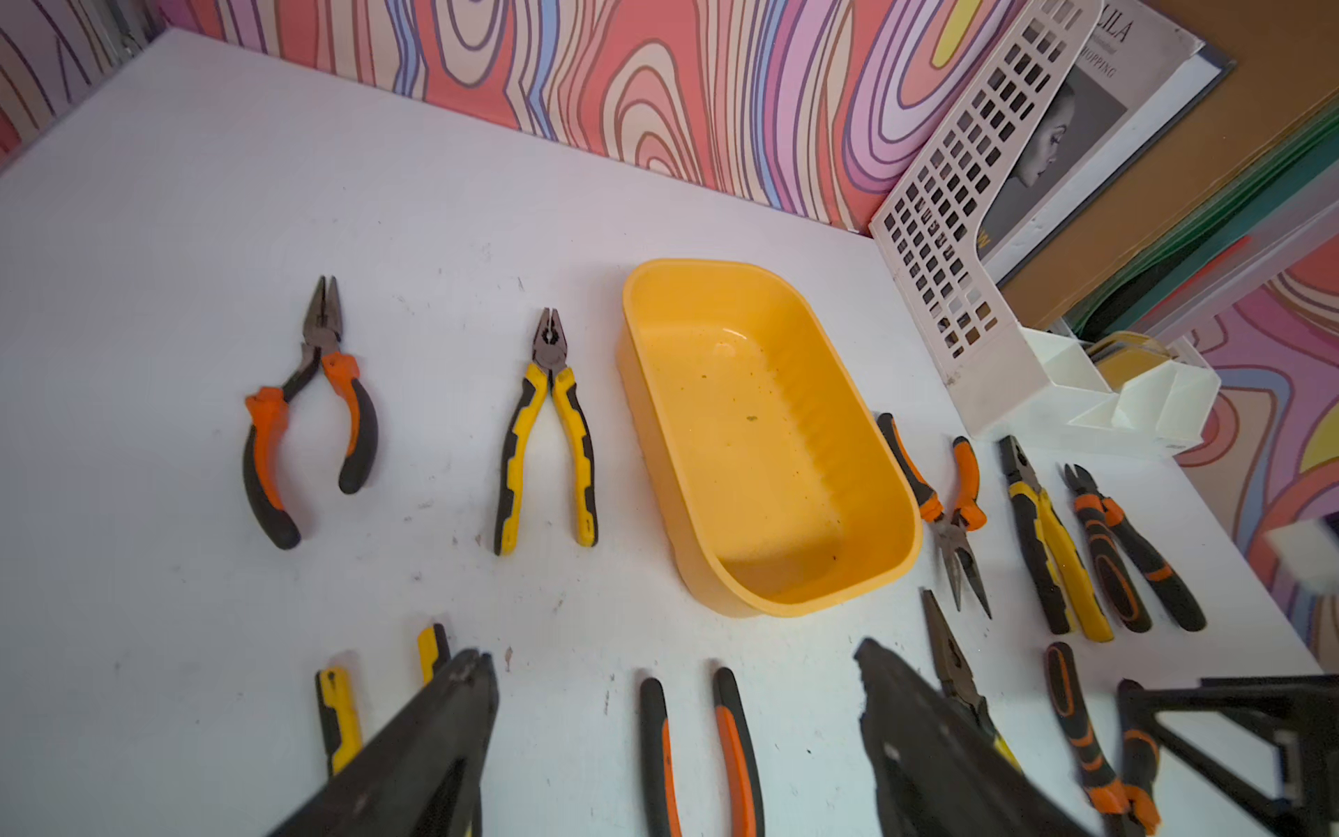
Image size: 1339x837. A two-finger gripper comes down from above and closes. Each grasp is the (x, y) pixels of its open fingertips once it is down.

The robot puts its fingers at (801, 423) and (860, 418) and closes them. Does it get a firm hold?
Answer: Yes

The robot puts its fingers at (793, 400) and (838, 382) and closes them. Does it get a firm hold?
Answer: Yes

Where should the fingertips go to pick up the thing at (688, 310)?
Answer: [[607, 448], [689, 444]]

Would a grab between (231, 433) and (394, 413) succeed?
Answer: Yes

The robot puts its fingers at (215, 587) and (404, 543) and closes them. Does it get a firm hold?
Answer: No

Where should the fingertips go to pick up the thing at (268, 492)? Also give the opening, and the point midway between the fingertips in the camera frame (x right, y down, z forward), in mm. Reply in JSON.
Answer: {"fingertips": [[229, 405], [389, 389]], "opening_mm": 77, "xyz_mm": [-211, -8, 277]}

